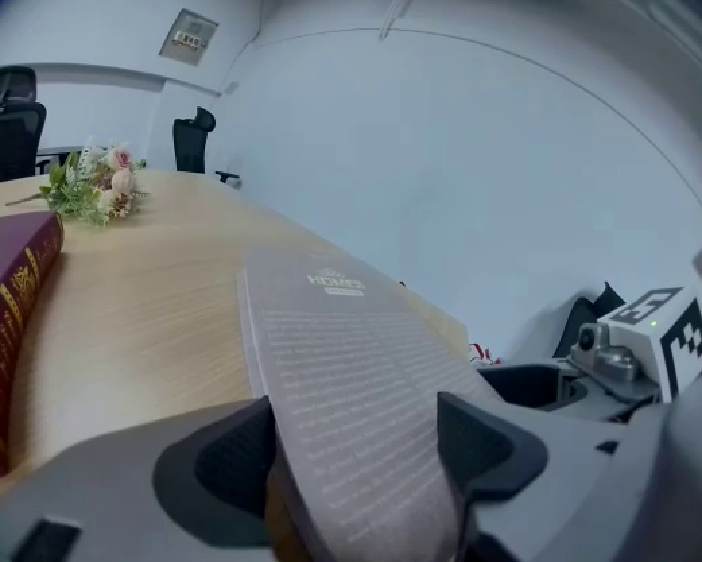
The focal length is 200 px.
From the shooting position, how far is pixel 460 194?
987 millimetres

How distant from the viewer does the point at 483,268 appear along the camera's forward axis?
99.7cm

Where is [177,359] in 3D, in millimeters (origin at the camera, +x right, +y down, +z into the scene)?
(-110, 47, 100)

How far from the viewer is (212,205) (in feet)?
1.222

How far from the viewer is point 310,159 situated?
1385mm

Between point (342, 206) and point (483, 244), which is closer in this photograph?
point (483, 244)

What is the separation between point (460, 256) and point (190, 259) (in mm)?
1164

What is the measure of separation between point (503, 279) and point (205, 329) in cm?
124.7

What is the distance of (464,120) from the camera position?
884mm

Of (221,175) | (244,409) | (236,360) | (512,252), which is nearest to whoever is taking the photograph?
(244,409)

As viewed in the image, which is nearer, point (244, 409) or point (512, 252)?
point (244, 409)

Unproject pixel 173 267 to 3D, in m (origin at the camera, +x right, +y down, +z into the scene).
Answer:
(-0.180, -0.017, 0.169)

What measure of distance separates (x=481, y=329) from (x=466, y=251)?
1.543 feet

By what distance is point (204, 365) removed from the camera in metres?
0.106

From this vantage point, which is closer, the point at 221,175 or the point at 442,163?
the point at 442,163

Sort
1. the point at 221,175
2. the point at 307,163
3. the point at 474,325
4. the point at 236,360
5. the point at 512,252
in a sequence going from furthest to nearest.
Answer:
the point at 221,175, the point at 307,163, the point at 474,325, the point at 512,252, the point at 236,360

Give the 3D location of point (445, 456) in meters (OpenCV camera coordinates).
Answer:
(0.042, 0.078, 0.067)

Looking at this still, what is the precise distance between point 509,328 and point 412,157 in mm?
1138

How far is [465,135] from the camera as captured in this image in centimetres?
90.1

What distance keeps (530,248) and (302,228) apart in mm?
1123

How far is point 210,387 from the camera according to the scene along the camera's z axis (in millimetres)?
96

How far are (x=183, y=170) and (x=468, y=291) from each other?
2.242 metres

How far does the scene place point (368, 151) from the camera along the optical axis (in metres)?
1.182
